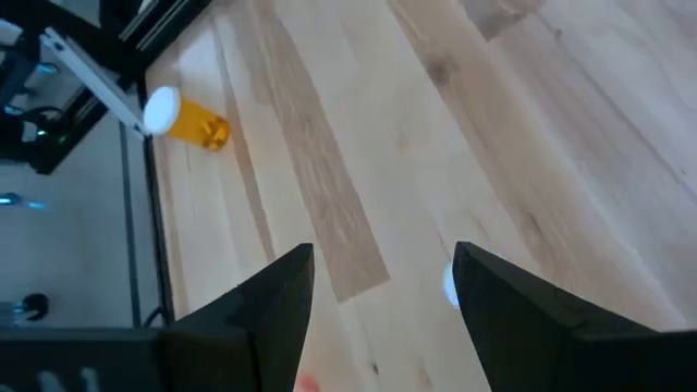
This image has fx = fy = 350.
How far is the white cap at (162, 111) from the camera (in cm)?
33.5
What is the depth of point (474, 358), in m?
0.202
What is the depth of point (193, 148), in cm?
39.0
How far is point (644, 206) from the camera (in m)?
0.177
